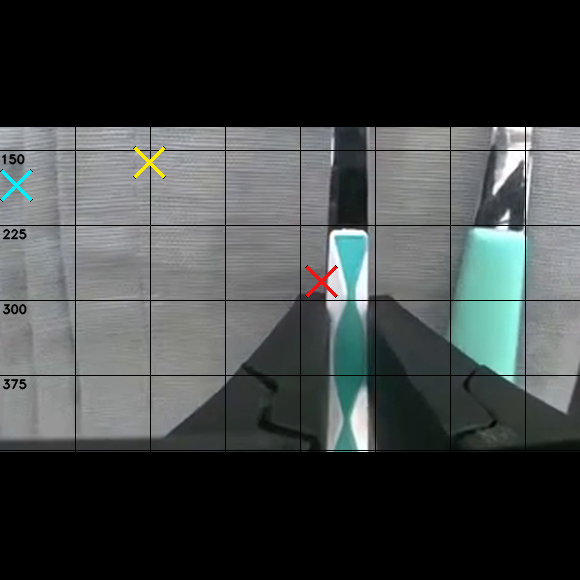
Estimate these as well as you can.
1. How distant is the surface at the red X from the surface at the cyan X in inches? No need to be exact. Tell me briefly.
I'd say 2 in.
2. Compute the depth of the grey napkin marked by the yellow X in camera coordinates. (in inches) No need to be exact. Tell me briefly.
About 4 in from the camera.
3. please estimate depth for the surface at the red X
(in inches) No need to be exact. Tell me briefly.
It's 4 in away.
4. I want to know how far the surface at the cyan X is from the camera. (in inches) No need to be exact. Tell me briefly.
The surface at the cyan X sits about 4 in away.
